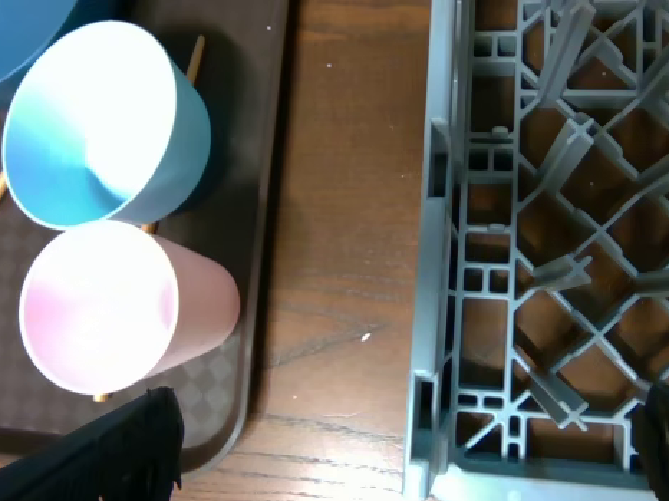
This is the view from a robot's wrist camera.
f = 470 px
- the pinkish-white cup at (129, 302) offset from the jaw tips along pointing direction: 148 mm
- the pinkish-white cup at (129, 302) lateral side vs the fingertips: left
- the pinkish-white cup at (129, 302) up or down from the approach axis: down
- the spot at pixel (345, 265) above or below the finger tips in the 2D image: above
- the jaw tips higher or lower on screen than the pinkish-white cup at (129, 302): lower
